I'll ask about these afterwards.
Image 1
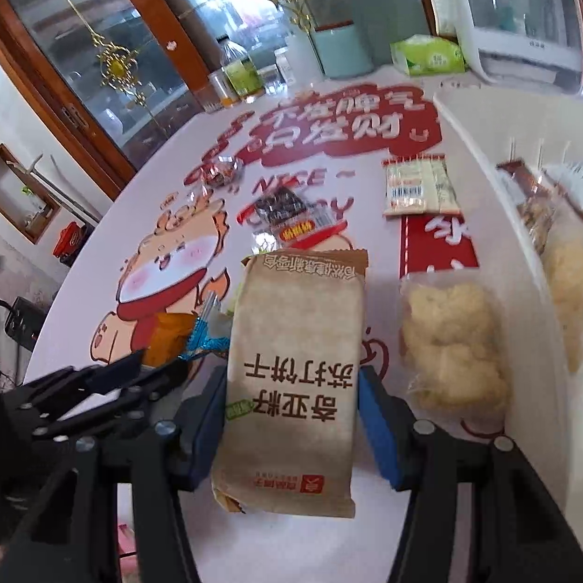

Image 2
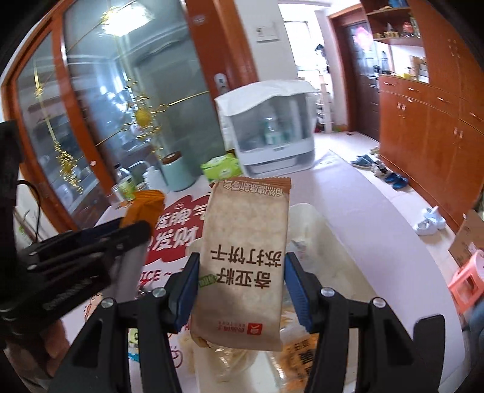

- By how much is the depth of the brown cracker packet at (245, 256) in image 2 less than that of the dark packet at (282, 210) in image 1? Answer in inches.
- 5.8 inches
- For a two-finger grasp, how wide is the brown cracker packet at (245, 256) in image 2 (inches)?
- about 2.1 inches
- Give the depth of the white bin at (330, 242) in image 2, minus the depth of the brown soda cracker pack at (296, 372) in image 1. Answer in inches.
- 6.6 inches
